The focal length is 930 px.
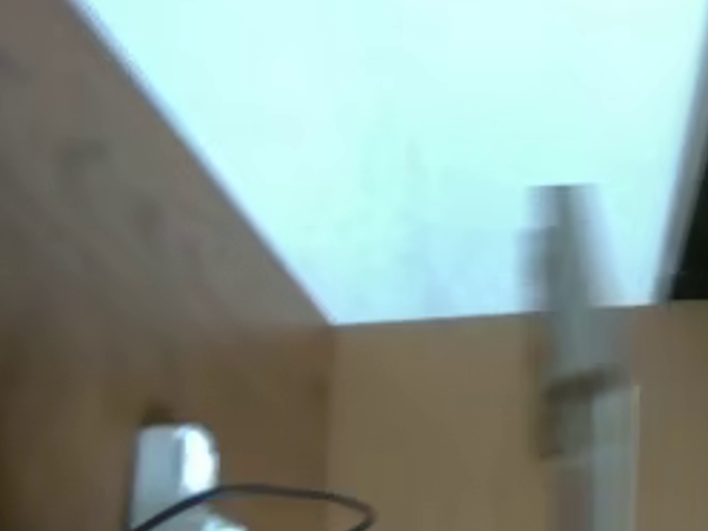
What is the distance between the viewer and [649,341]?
3.104 feet

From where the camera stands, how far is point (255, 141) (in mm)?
696

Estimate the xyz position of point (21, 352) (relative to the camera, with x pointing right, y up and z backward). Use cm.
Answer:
(-15.5, -4.3, -48.3)

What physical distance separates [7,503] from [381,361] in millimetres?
599

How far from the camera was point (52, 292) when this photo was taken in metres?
0.515

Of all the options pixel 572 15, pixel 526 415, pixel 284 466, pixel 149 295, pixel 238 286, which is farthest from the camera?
pixel 526 415

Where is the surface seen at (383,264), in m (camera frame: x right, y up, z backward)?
(0.032, 0.001, -0.906)

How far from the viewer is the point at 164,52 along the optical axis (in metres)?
0.602

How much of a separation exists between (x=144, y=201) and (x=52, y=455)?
185mm

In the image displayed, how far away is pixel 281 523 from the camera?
2.796ft

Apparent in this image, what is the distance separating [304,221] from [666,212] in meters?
0.312

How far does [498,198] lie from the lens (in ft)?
2.514

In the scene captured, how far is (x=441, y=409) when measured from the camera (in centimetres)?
99.2

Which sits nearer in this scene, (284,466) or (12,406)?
(12,406)

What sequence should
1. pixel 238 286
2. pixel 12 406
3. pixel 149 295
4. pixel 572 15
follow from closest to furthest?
pixel 12 406 < pixel 572 15 < pixel 149 295 < pixel 238 286

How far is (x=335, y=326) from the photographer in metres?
1.063

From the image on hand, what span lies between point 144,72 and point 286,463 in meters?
0.407

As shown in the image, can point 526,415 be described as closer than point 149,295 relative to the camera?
No

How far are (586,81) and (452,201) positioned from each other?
196 mm

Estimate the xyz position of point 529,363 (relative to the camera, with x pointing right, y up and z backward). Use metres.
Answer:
(0.189, -0.106, -0.982)

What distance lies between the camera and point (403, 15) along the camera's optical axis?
0.552 meters

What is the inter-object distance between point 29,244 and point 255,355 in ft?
1.112
